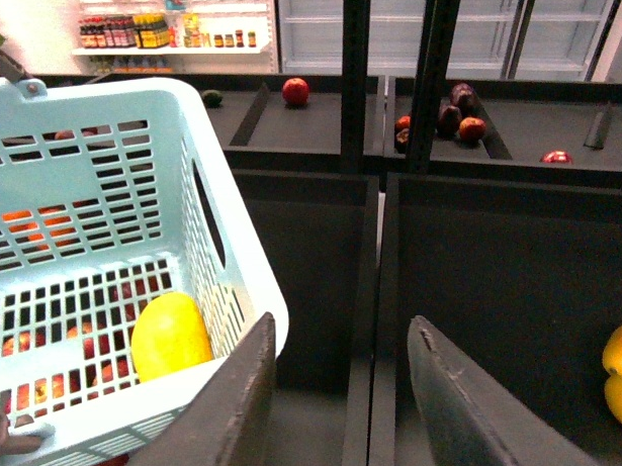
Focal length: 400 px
### Tell me the distance from the camera to the point at (227,212). (Unit: centimeters)
27

### What is the depth value of the point at (192,335) (centimeters)?
35

### Report the depth value at the point at (104,146). (Unit: centimeters)
39

### So how far is the point at (192,335) from the point at (227,212) (centimeters)?
14

### Which object has the greater depth, the point at (558,327) or the point at (32,141)?
point at (558,327)

